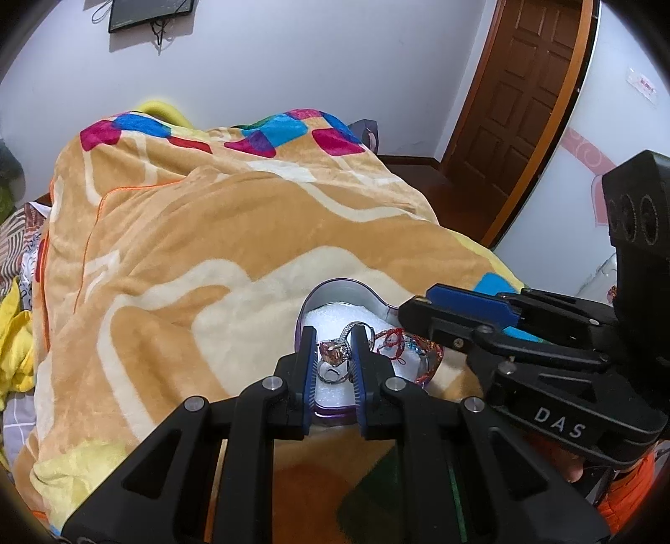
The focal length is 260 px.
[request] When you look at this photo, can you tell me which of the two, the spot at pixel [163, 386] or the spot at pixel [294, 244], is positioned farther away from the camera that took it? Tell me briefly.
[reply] It would be the spot at pixel [294, 244].
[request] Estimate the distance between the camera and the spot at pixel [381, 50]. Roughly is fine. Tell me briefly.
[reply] I'd say 42 inches.
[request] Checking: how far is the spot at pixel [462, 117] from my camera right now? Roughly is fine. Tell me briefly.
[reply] Somewhere near 62 inches.
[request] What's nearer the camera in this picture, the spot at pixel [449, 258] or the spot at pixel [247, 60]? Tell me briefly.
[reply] The spot at pixel [449, 258] is nearer.
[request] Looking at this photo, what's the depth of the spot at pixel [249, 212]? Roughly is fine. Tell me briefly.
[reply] Depth: 9 inches.
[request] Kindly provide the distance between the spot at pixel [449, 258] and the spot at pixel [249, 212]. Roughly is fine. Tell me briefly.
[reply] It comes to 8 inches.
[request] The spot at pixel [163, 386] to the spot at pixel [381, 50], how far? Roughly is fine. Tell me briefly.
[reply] Close to 66 inches.
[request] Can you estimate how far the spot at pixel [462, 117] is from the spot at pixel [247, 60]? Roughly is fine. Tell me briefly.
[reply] About 63 inches, straight-line.
